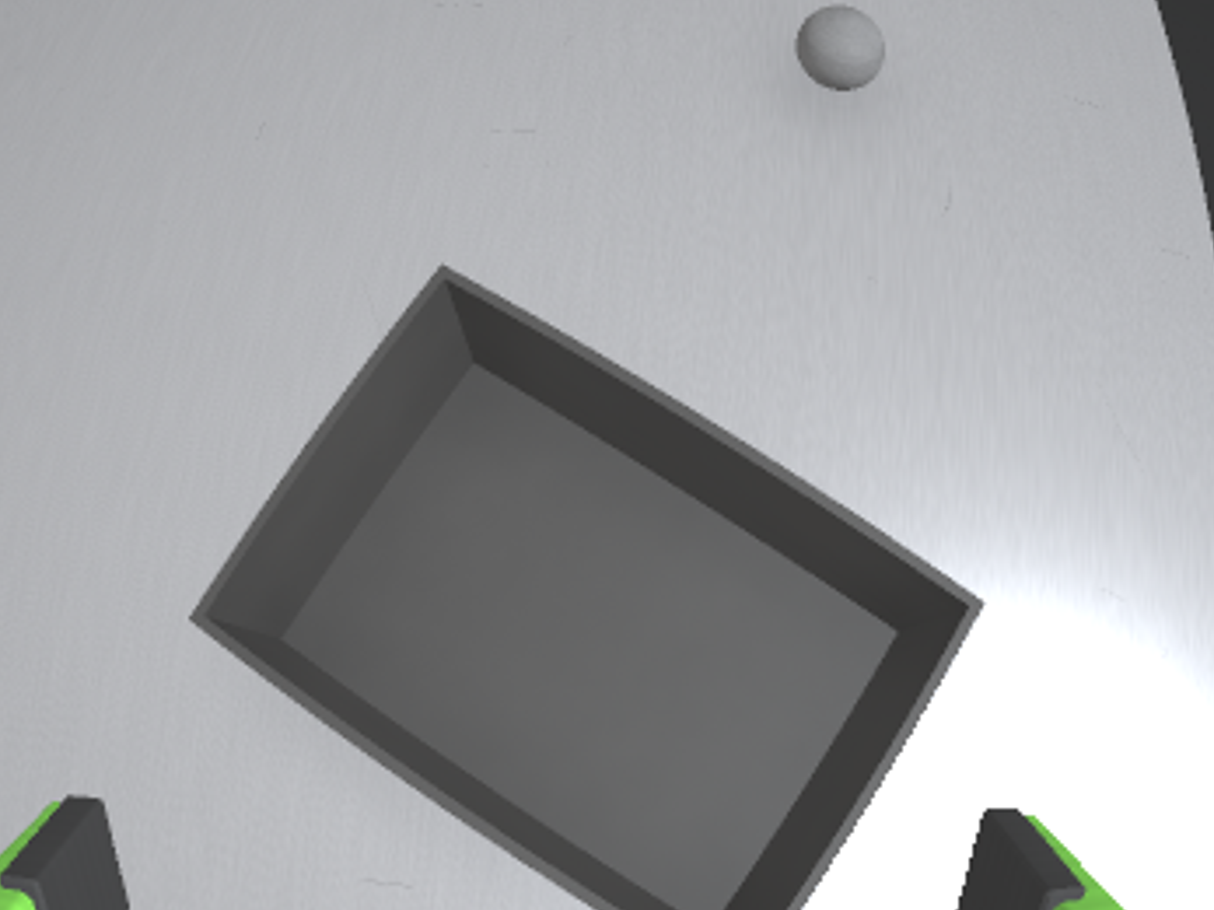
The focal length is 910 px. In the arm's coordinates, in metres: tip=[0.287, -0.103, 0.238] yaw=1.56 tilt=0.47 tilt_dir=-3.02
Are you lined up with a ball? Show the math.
Ball: at (841, 47)
Going straight down, the gripper lands at: (585, 775)
Gap right in the picture: about 0.115 m
Gap up in the picture: about 0.314 m
Picture right, in the arm's axes = (cos(yaw), sin(yaw)) = (cos(1.56), sin(1.56)) = (0.011, 1.000)
Picture up, in the arm's axes = (-sin(yaw), cos(yaw)) = (-1.000, 0.011)
Move = gap right * picture right + gap up * picture up = 0.115 * (0.011, 1.000) + 0.314 * (-1.000, 0.011) = (-0.313, 0.118) m
Goal = tip + move = (0.287, -0.103) + (-0.313, 0.118) = (-0.026, 0.015) m
Length of the move = sqrt((-0.313)^2 + 0.118^2) = 0.335 m
Lined up (within 0.02 m)? 0.335 >= 0.02, so no
